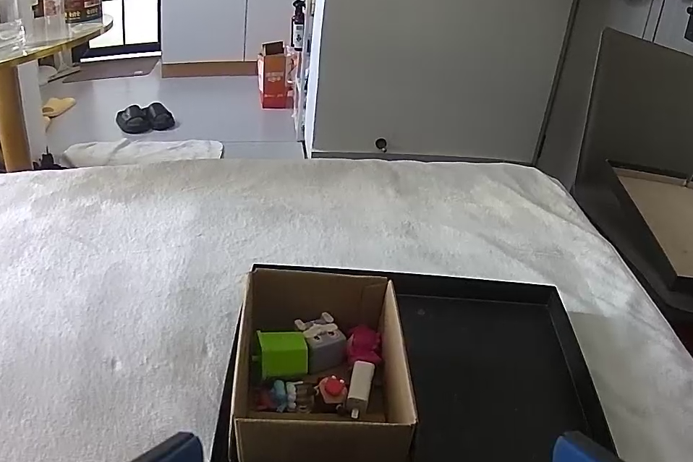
To place the pink toy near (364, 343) at the black tray near (501, 379), which direction across the image would it travel, left or right? right
The green cube near (280, 350) narrower than 12 cm? yes
Which way across the photo must the green cube near (280, 350) be dragged so that it reaches the black tray near (501, 379)? Answer right or left. right
With the black tray near (501, 379) as the goal, is the required motion of the brown cardboard box near (369, 447) to the left or to the right in the image? right
